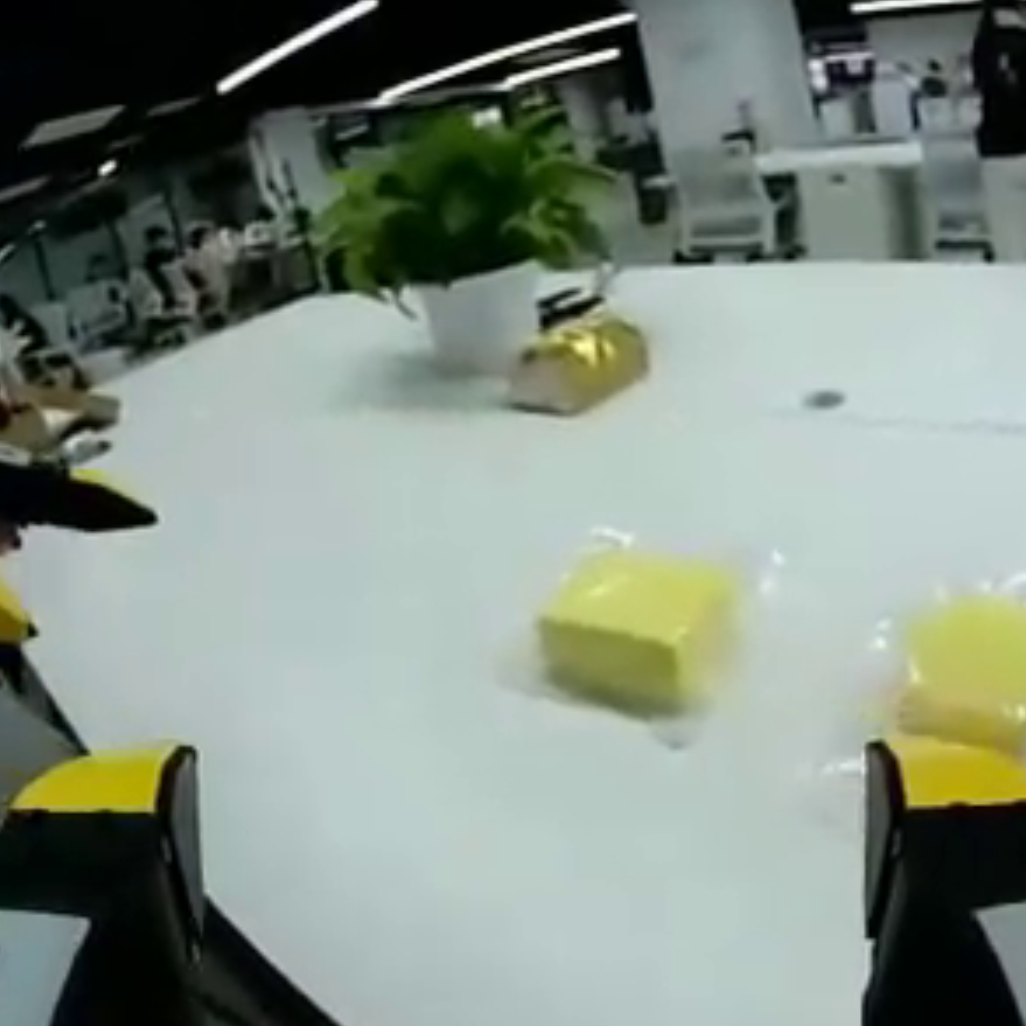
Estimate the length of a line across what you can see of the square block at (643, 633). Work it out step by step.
Actual size ≈ 9.8 cm
Edge pixels: (541, 619), (728, 646)
Apparent size = √((728 - 541)² + (646 - 619)²) = 189 px
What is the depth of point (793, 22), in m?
4.71
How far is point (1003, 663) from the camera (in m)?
0.26
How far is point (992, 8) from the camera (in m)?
2.09
